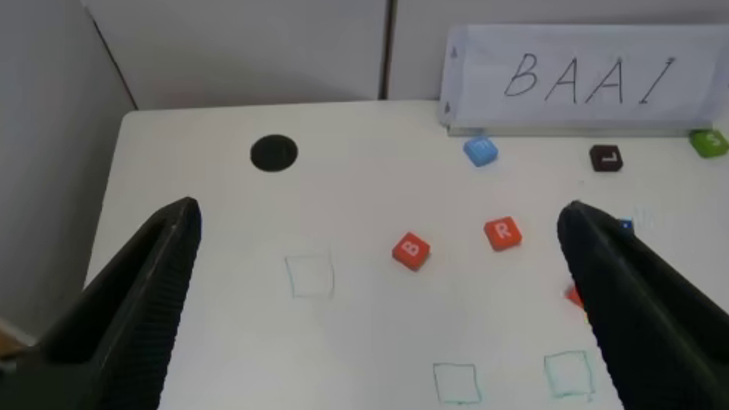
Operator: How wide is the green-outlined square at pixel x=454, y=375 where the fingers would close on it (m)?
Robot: Around 0.040 m, I'd say.
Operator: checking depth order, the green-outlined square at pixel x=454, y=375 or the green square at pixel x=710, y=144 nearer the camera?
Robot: That's the green-outlined square.
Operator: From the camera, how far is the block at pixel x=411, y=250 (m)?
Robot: The depth is 0.509 m.
